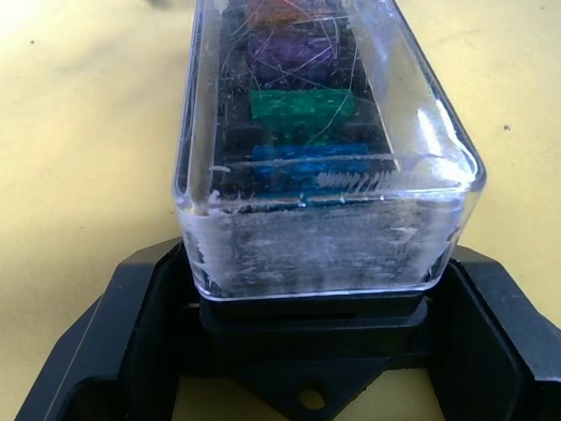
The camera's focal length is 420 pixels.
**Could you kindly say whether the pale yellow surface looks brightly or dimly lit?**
Brightly lit

**In this photo, does the small fuses at [300, 104] lie less than 20 cm from the point the shot was taken from? Reply YES or NO.**
YES

**In terms of depth, which comes first from the camera: pixel [353, 265] or pixel [195, 46]?**
pixel [353, 265]

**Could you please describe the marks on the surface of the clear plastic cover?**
The clear plastic is covered in whitish scuffs and fine scratches.

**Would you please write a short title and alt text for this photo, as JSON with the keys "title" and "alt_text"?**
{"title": "Colorful Pieces Under a Clear Cover", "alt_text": "A worn, transparent plastic cover with colorful pieces inside, seen close up between black gripper parts above a pale yellow surface."}

